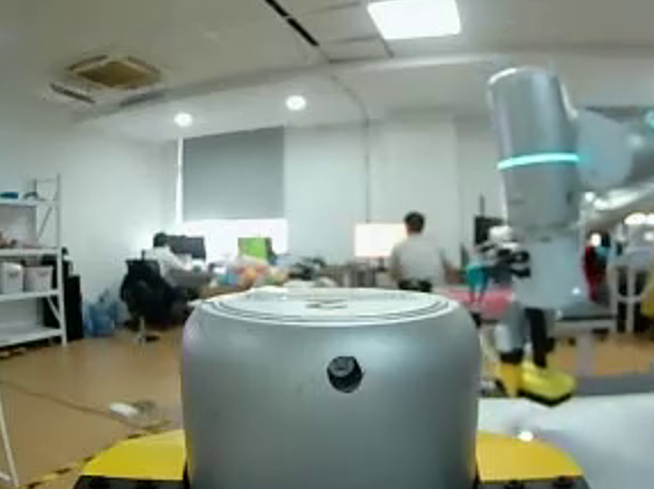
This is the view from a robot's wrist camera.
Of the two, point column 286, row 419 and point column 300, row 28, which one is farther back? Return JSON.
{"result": "point column 300, row 28"}
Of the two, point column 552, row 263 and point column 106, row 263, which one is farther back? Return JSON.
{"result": "point column 106, row 263"}
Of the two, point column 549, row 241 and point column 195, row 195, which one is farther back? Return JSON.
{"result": "point column 195, row 195"}
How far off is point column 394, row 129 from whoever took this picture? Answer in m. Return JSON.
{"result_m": 5.18}
